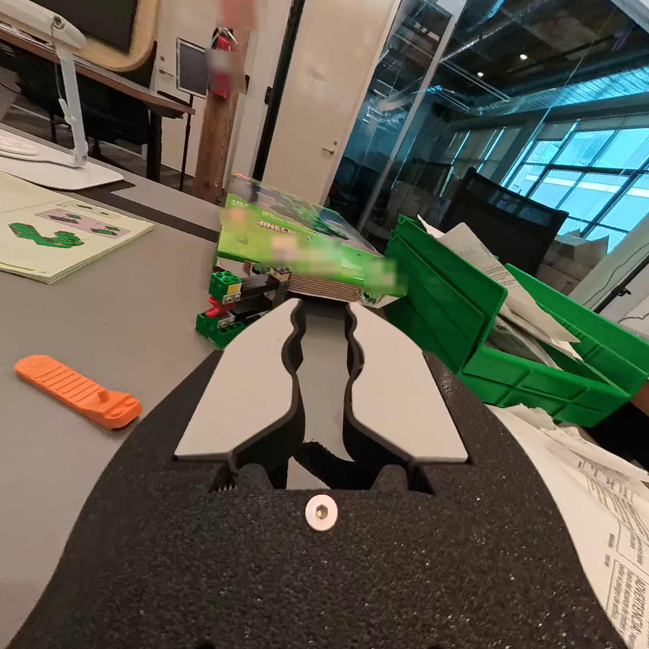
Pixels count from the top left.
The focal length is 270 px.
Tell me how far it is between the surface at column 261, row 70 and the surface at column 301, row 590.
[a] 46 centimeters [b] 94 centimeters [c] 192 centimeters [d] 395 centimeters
d
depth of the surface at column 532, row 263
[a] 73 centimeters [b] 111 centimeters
b
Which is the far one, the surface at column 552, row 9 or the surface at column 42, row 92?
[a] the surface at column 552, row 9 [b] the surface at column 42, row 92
a
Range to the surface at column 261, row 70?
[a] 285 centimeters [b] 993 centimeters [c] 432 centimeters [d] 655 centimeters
a
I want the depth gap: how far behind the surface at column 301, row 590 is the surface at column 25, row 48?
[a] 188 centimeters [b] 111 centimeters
b
